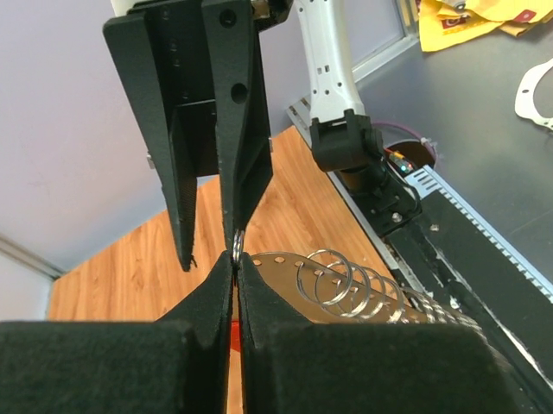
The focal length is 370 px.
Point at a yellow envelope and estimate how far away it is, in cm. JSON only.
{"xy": [442, 34], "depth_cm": 69.1}
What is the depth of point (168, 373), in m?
0.033
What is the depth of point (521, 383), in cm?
36.0
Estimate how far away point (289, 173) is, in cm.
70.9
